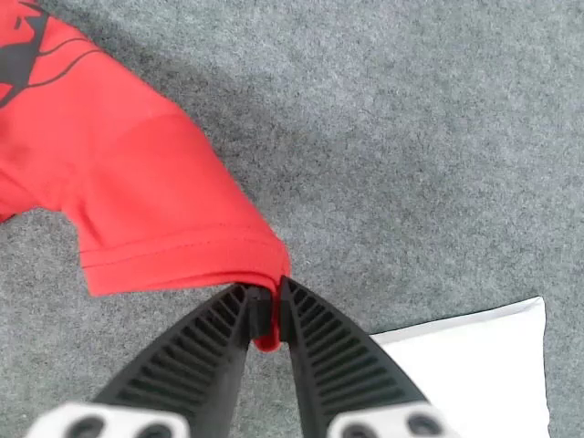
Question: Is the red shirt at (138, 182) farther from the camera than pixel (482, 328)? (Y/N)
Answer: N.

